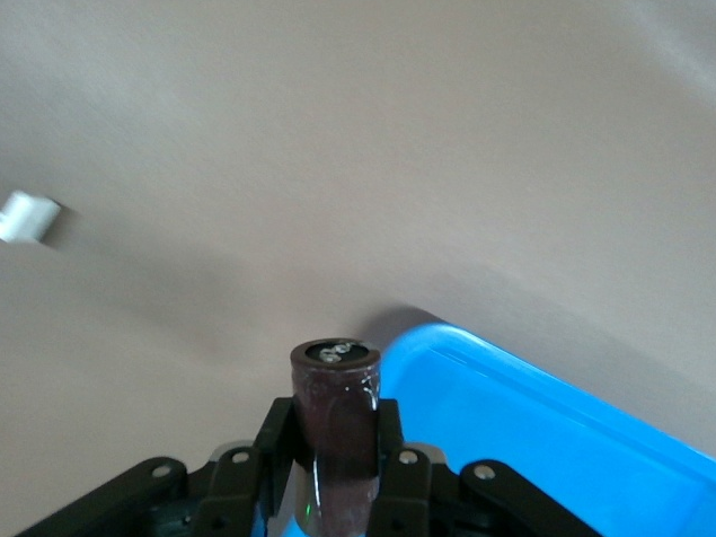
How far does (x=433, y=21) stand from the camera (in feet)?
0.858

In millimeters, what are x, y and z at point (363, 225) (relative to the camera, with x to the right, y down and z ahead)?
(4, -27, 272)

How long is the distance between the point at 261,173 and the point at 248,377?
126mm

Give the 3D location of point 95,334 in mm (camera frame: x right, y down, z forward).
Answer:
(-155, 39, 256)

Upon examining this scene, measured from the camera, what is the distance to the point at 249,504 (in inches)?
3.57

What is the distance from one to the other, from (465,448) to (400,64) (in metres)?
0.255

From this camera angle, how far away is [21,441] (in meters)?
0.258

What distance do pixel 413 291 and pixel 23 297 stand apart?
228mm

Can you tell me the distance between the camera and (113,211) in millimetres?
249

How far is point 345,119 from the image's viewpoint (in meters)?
0.261

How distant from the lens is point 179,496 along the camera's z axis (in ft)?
0.350

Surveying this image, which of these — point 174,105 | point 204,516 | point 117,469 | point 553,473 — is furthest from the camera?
point 553,473

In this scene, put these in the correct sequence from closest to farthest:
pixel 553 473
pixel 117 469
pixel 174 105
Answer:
pixel 174 105 → pixel 117 469 → pixel 553 473

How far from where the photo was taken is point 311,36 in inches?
9.94

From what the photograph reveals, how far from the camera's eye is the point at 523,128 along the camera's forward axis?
27.8 centimetres

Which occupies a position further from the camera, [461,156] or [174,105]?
[461,156]

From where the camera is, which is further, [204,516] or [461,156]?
[461,156]

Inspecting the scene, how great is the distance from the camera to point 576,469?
317mm

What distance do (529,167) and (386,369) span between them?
0.159 metres

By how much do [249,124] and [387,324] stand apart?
5.80 inches

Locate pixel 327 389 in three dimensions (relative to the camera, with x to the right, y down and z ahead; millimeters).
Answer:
(-9, 36, 130)

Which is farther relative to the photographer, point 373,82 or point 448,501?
point 373,82

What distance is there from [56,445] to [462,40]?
34.7cm
